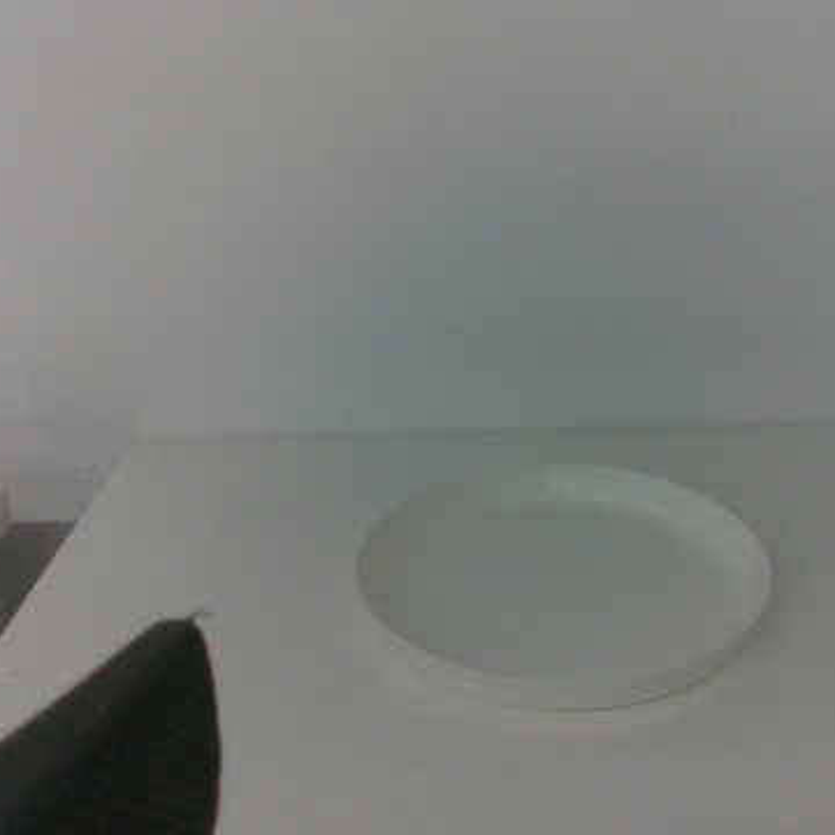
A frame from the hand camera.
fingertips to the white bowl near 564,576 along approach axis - 12.7 inches
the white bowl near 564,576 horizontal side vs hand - right
